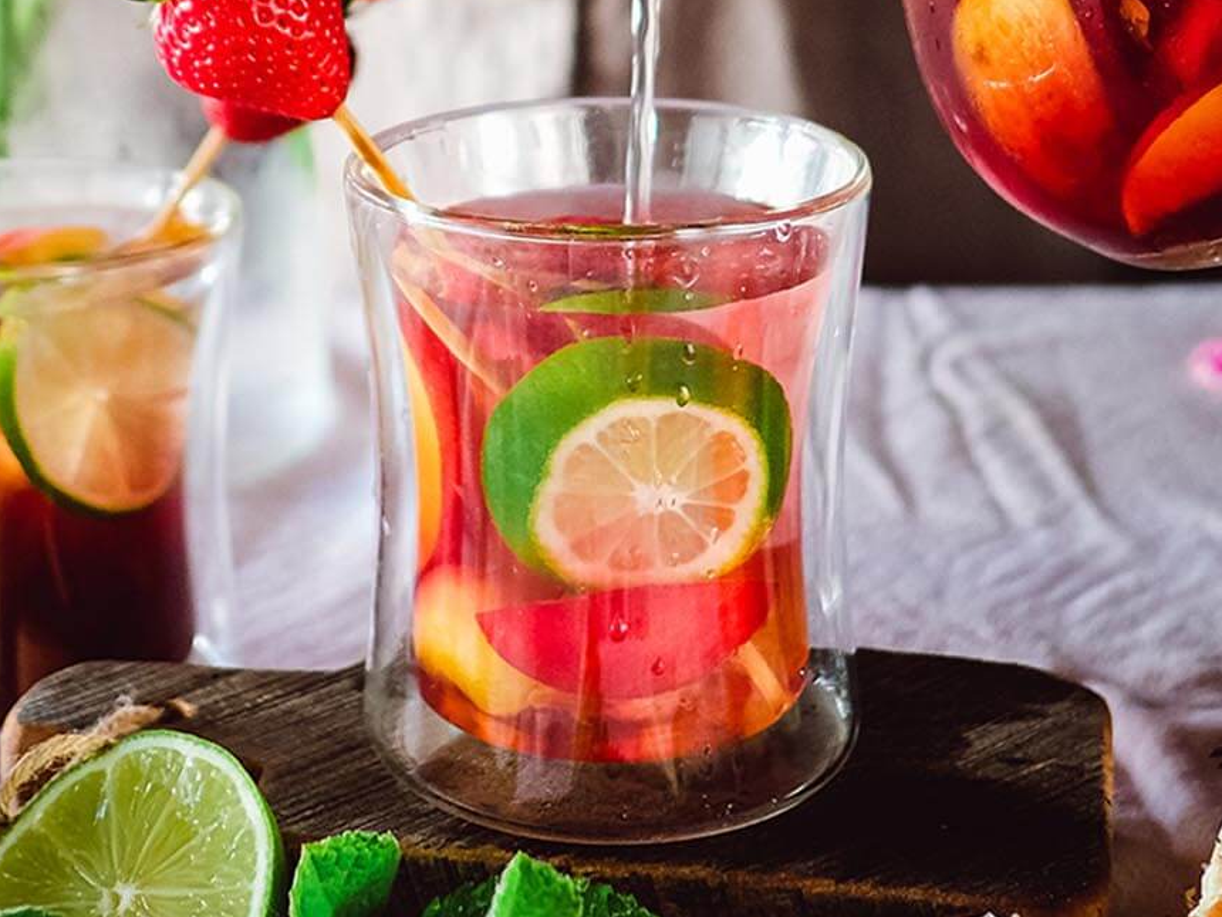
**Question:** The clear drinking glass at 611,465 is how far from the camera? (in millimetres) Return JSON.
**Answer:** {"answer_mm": 534}

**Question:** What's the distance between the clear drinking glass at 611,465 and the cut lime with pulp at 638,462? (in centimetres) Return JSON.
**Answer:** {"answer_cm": 0.4}

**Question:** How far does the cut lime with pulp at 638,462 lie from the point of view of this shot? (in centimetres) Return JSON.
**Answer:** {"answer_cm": 53.4}

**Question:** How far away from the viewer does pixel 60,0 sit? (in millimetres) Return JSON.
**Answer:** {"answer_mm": 722}

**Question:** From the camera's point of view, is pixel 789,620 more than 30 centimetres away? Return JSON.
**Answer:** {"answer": true}

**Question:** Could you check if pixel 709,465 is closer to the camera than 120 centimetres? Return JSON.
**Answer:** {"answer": true}

